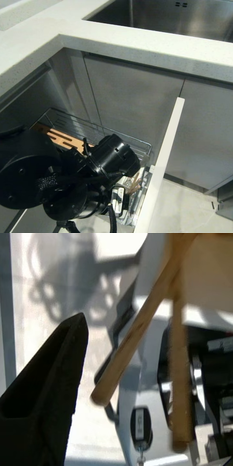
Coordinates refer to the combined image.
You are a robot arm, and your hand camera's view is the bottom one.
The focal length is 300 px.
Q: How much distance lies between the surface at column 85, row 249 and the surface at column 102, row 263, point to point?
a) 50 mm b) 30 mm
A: a
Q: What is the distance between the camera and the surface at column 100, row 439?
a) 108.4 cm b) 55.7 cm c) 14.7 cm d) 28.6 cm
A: a
